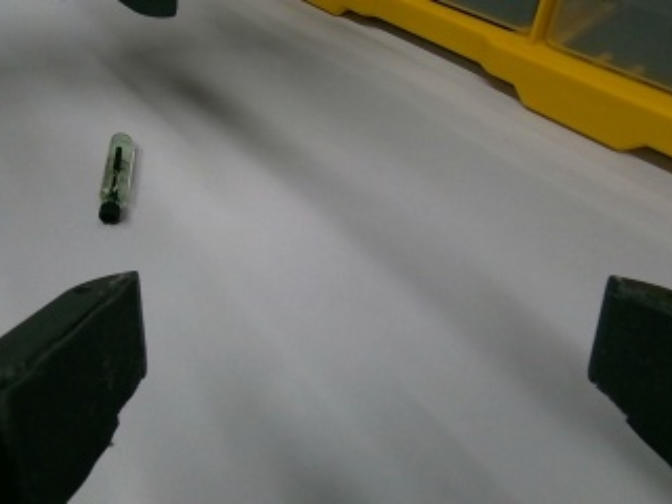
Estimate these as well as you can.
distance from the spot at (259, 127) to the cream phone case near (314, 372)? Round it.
I can't see the cream phone case here.

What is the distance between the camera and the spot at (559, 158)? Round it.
I'd say 0.20 meters.

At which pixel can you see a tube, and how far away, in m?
(116, 177), 0.20 meters

